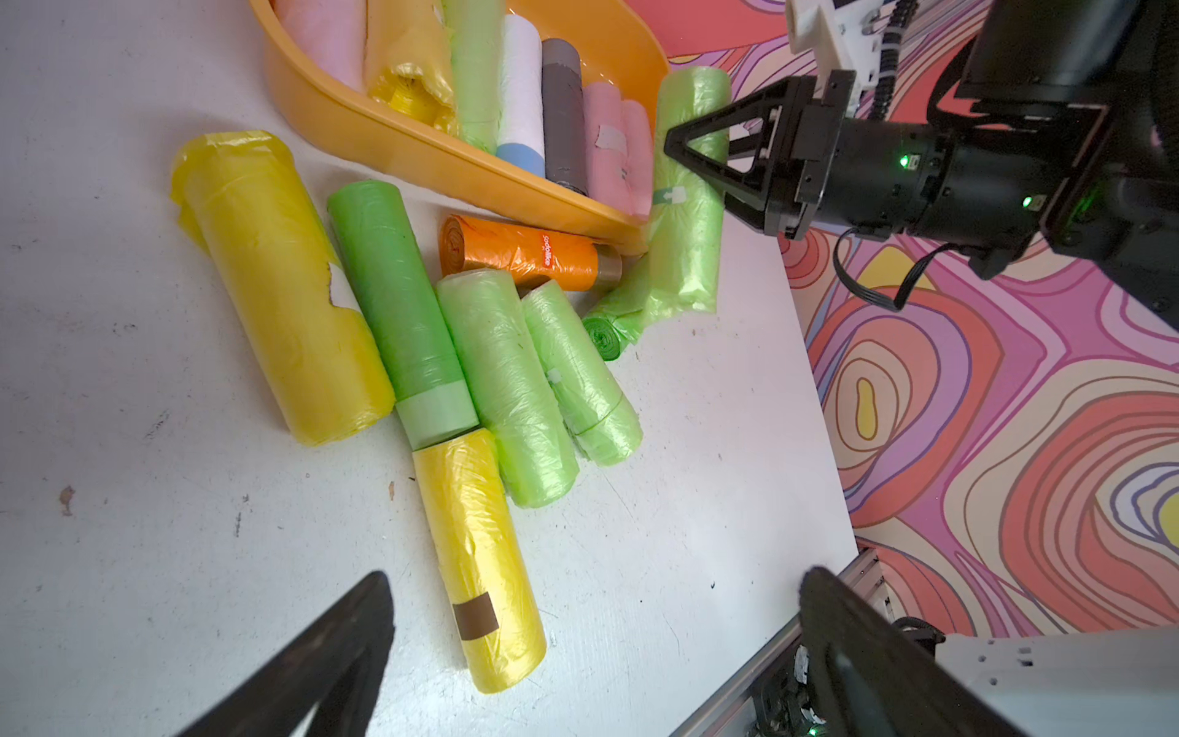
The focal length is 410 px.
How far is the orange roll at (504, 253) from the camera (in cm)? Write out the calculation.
Actual size ≈ 14.8 cm
Opposite edges: (439, 243), (622, 272)
Size in pixels = √((622 - 439)² + (272 - 243)²) = 185 px
Distance from the camera = focal length × actual size / size in pixels = 410 × 14.8 / 185 = 32.8 cm
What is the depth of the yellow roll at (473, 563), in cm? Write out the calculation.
Actual size ≈ 4.3 cm
Opposite edges: (441, 572), (519, 552)
Size in pixels = √((519 - 441)² + (572 - 552)²) = 81 px
Distance from the camera = focal length × actual size / size in pixels = 410 × 4.3 / 81 = 21.8 cm
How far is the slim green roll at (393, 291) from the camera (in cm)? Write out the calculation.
Actual size ≈ 14.4 cm
Opposite edges: (355, 183), (445, 439)
Size in pixels = √((445 - 355)² + (439 - 183)²) = 271 px
Distance from the camera = focal length × actual size / size in pixels = 410 × 14.4 / 271 = 21.8 cm
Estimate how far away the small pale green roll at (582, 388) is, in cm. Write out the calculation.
Actual size ≈ 13.2 cm
Opposite edges: (527, 295), (624, 459)
Size in pixels = √((624 - 527)² + (459 - 295)²) = 191 px
Distance from the camera = focal length × actual size / size in pixels = 410 × 13.2 / 191 = 28.3 cm
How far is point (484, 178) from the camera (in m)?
0.270
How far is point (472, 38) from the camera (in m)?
0.298
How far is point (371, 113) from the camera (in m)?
0.211
